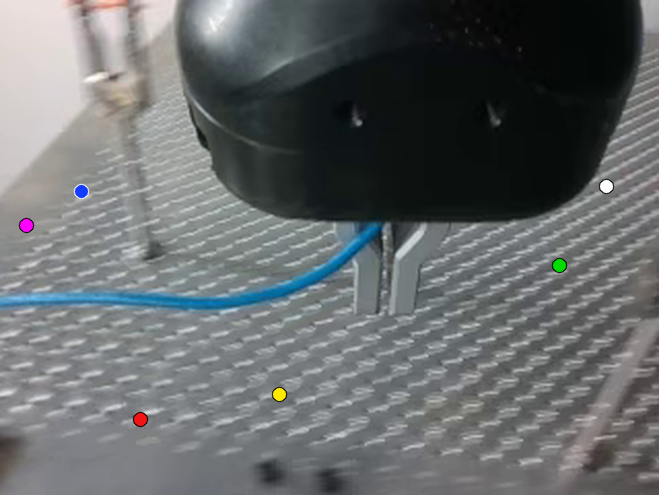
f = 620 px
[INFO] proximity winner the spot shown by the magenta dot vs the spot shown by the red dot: spot shown by the red dot
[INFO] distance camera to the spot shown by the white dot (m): 0.512
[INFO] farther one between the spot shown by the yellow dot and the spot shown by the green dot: spot shown by the green dot
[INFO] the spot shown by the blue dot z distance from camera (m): 0.489
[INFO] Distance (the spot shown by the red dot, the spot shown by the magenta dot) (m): 0.201
